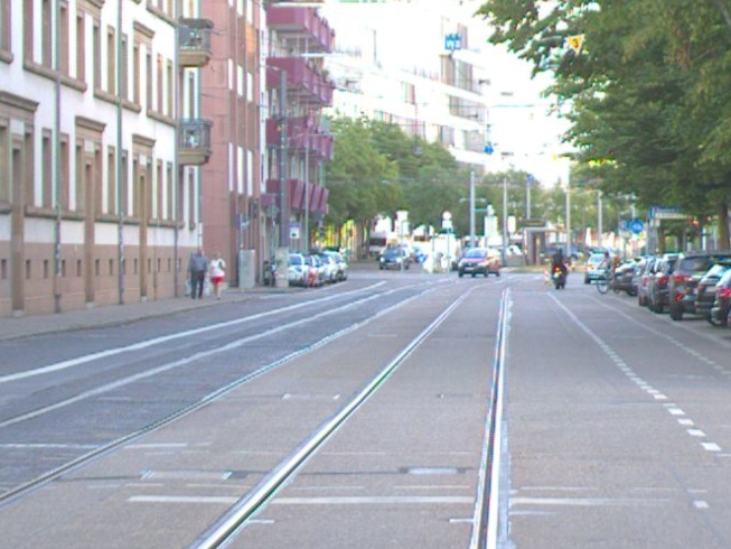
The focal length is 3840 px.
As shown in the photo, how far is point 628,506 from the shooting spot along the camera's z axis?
20321 millimetres

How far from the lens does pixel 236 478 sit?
22242 mm

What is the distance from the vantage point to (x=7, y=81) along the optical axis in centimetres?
7588

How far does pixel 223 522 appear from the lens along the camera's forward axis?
19042 mm

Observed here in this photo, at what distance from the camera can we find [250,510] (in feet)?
65.2

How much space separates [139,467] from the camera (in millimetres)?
23476

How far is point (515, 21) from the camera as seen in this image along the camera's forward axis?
69727 millimetres

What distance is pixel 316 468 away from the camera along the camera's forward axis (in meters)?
23.4
